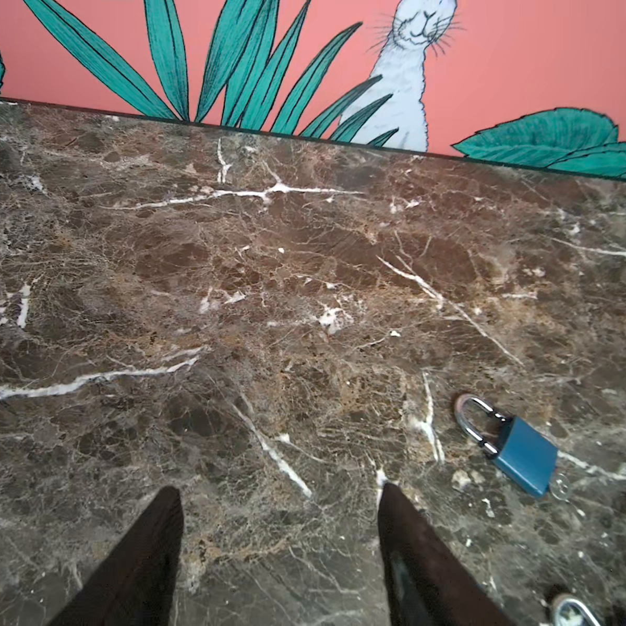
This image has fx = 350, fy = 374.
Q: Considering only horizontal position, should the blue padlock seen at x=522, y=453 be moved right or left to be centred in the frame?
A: Left.
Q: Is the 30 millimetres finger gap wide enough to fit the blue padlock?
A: No.
